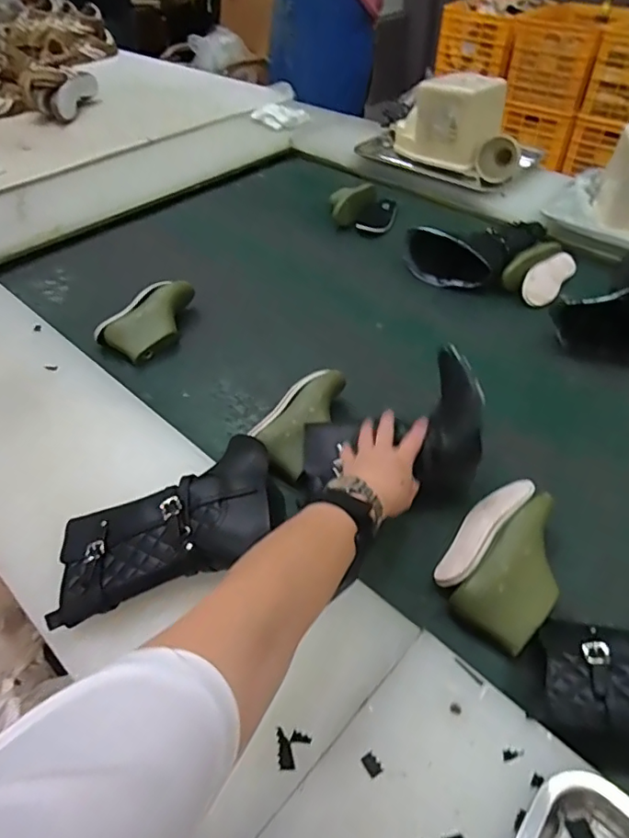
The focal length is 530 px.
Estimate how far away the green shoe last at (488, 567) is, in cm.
57.2
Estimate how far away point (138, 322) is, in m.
0.85
